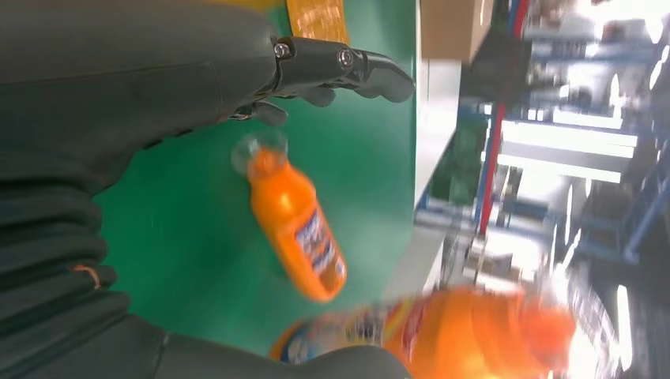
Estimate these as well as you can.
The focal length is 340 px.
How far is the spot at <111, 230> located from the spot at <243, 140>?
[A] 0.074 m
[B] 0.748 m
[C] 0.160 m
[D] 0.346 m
C
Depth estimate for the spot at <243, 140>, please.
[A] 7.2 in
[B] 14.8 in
B
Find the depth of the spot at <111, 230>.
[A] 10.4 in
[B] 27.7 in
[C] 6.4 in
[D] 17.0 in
A
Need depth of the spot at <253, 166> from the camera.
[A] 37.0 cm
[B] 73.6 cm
A
